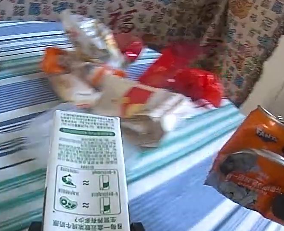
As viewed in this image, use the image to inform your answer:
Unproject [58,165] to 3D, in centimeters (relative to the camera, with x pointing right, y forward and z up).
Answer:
(-4.2, 12.6, -2.5)

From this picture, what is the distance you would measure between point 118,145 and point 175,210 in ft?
0.430

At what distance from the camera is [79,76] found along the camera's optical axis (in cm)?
32.1

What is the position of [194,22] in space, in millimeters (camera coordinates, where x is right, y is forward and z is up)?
(255, 1142, 430)

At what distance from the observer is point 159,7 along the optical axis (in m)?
1.038

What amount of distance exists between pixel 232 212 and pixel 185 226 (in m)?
0.073

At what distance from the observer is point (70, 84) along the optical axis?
295 millimetres

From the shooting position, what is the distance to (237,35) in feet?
3.391

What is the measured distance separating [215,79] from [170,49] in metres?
0.163

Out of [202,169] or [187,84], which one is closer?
[202,169]

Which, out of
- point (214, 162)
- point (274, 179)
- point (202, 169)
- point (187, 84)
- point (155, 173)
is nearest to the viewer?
point (274, 179)

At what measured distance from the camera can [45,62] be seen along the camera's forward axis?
0.308 metres

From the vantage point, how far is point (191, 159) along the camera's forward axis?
1.021ft

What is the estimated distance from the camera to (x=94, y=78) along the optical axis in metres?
0.322

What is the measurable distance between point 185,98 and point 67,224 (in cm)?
24.5

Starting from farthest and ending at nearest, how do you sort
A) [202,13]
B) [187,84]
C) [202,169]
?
[202,13]
[187,84]
[202,169]

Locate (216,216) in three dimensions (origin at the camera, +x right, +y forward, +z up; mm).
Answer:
(83, 257, -103)

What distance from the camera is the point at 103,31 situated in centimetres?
30.9

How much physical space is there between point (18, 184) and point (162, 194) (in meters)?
0.139

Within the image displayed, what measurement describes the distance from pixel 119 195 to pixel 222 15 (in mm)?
1137

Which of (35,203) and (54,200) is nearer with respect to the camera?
(54,200)

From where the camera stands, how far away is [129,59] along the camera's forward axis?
0.403m
